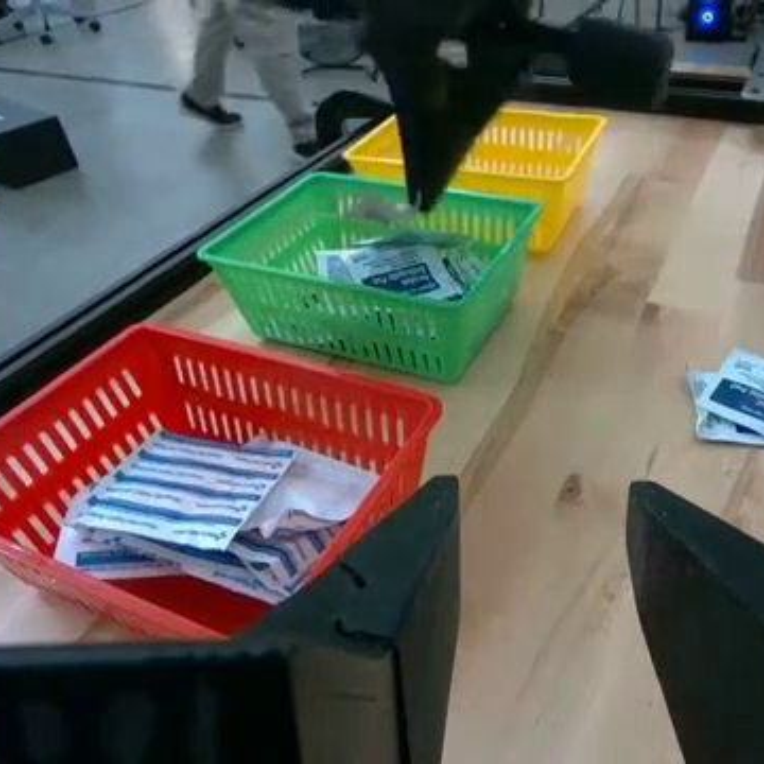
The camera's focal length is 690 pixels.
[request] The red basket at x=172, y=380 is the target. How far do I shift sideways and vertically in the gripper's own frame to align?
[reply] 5.9 in to the left, then 1.8 in down
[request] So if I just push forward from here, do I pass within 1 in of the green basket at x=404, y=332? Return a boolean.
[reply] false
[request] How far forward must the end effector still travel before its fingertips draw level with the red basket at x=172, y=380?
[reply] around 7.5 in
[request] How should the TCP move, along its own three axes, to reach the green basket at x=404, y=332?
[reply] 2.0 in to the left, then 1.3 in down, then 8.7 in forward
